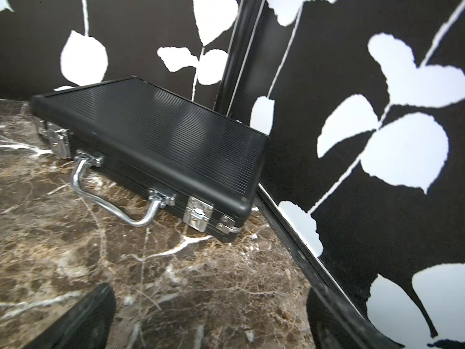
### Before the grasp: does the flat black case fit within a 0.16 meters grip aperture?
No

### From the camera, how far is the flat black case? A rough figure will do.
Looks like 0.25 meters.

